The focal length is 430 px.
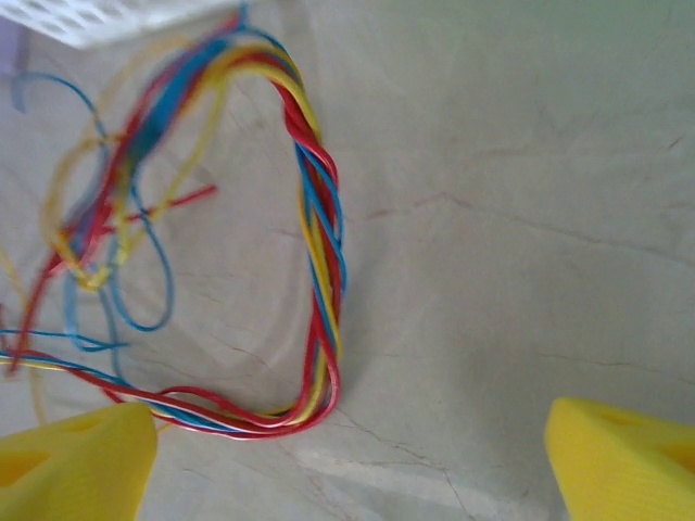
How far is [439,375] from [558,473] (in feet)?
0.16

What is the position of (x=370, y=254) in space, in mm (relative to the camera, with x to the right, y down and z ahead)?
(10, -3, 147)

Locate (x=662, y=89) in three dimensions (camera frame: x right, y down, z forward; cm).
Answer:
(8.3, -4.5, 11.0)

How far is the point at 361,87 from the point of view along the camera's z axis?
151mm

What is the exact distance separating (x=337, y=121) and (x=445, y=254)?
64 mm

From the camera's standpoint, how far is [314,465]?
15.4 centimetres

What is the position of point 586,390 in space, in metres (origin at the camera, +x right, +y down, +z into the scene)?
(0.067, 0.035, 0.115)

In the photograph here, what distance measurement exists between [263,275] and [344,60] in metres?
0.09

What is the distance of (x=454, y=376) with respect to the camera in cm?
13.2

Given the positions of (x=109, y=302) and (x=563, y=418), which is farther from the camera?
(x=109, y=302)

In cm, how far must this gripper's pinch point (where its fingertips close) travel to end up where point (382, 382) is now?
5.2

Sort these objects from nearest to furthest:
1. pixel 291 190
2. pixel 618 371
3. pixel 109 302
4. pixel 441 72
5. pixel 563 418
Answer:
pixel 563 418 → pixel 618 371 → pixel 441 72 → pixel 291 190 → pixel 109 302

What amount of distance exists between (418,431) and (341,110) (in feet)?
0.37

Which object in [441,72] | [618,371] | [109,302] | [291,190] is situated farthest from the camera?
[109,302]

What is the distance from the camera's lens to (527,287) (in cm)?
12.3

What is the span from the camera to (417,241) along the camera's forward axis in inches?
5.49

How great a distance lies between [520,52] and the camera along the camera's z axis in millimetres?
127

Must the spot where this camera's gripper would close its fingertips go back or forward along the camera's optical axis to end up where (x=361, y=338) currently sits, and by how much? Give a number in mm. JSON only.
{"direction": "forward", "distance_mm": 55}

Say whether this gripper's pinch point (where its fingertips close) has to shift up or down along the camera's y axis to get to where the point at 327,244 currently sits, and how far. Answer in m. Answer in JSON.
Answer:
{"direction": "up", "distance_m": 0.040}

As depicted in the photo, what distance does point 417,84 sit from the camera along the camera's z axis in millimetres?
142

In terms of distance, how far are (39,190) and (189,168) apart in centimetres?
12.4

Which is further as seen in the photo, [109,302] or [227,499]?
[109,302]

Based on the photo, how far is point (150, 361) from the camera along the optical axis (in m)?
0.20

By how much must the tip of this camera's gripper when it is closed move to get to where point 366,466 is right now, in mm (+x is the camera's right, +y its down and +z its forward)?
(7, 34, 52)

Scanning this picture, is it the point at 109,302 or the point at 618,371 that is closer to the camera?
the point at 618,371

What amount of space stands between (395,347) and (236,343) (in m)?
0.07

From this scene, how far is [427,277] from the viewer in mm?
138
